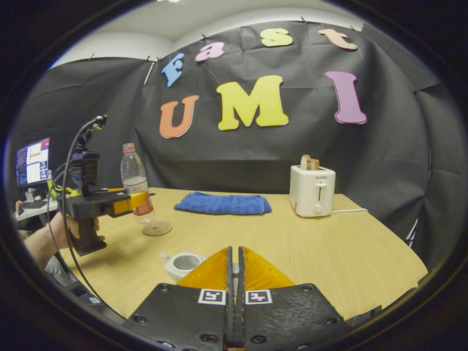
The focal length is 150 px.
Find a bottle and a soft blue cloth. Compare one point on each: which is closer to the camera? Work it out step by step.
Bottle: pixel (133, 171), depth ≈ 26.0 cm
Soft blue cloth: pixel (200, 203), depth ≈ 56.9 cm
Depths: 26.0 < 56.9
Closer to the camera: bottle
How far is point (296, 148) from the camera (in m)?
0.616
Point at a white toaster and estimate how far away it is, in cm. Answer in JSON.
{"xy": [311, 193], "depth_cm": 42.7}
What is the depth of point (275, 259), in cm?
26.8
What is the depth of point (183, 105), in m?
0.807
